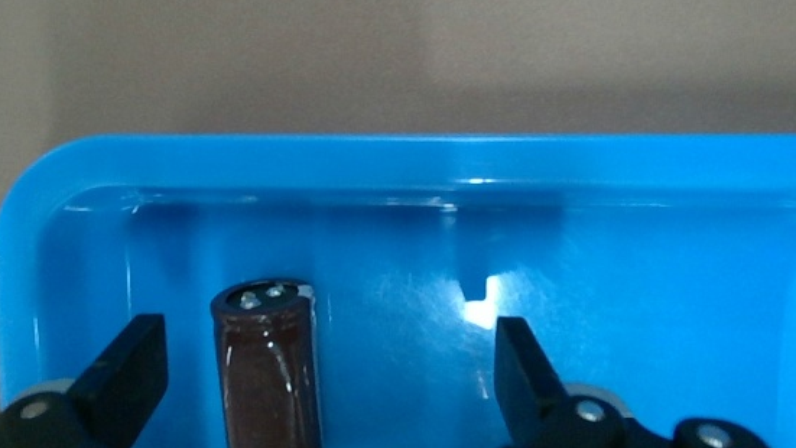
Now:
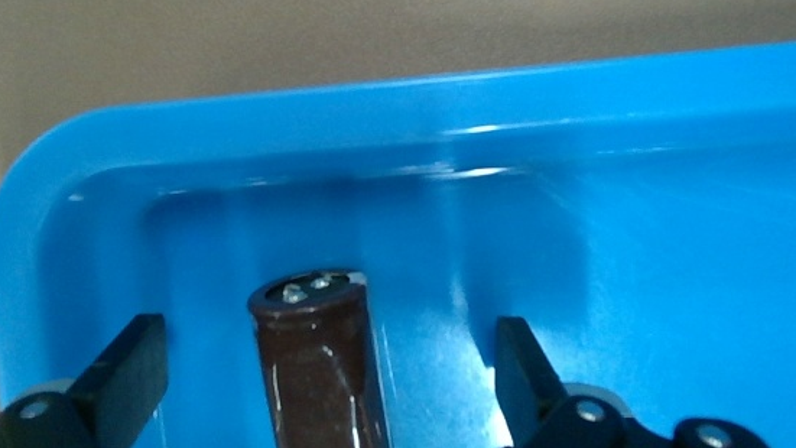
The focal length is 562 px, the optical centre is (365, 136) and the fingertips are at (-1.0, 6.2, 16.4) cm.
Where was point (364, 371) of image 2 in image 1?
[303, 370]
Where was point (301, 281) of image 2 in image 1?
[258, 288]
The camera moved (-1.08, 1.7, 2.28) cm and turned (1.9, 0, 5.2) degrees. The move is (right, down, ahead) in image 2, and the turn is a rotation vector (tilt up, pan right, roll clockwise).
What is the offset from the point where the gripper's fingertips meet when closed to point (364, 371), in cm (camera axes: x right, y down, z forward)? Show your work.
In image 1: (303, 370)
Lens distortion: small
With the camera's turn undone = (303, 370) rotated by (-1.9, 0, -5.2) degrees = (325, 397)
Disparity in x = 325 - 364 = -39 px
Pixels from centre = 325 - 365 = -40 px
Depth = (focal length · move right - pixels from centre · move ahead) / disparity = (562 · (-1.08) - (-40) · 2.28) / (-39) = (-606.96 - (-91.2)) / (-39) = -515.76 / (-39) = 13.2 cm
Right of the camera = (x - centre x) · depth / focal length = (364 - 365) · 13.2 / 562 = 0.0 cm
Down from the camera = (y - centre y) · depth / focal length = (371 - 136) · 13.2 / 562 = 5.5 cm
From the fingertips = (right, down, depth) - fingertips = (0.0, 5.5, 13.2) - (-1.0, 6.2, 16.4) = (1.0, -0.7, -3.2) cm
Is that point where the fingertips would close? maybe
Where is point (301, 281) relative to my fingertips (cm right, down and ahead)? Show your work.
In image 1: (258, 288)
Lens distortion: small
With the camera's turn undone = (258, 288) rotated by (-1.9, 0, -5.2) degrees = (272, 317)
Disparity in y = 317 - 281 = 36 px
Pixels from centre = 317 - 136 = 181 px
Depth = (focal length · move down - pixels from centre · move ahead) / disparity = (562 · 1.7 - 181 · 2.28) / 36 = (955.4 - 412.68) / 36 = 542.72 / 36 = 15.1 cm
Right of the camera = (x - centre x) · depth / focal length = (301 - 365) · 15.1 / 562 = -1.7 cm
Down from the camera = (y - centre y) · depth / focal length = (281 - 136) · 15.1 / 562 = 3.9 cm
From the fingertips = (right, down, depth) - fingertips = (-1.7, 3.9, 15.1) - (-1.0, 6.2, 16.4) = (-0.7, -2.3, -1.3) cm
Is that point where the fingertips would close? no
